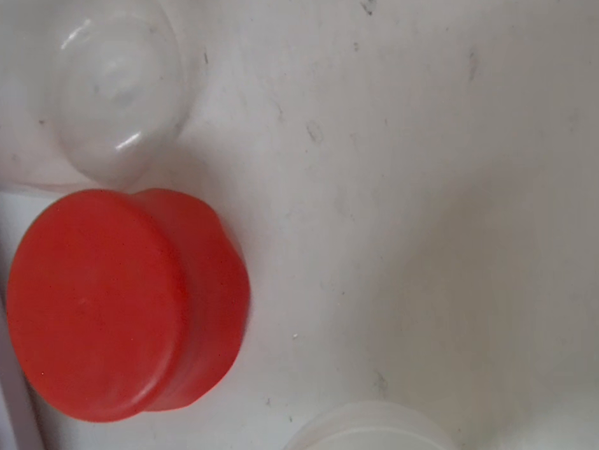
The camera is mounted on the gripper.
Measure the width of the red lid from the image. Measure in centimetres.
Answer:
7.3
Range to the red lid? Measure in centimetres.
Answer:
12.4
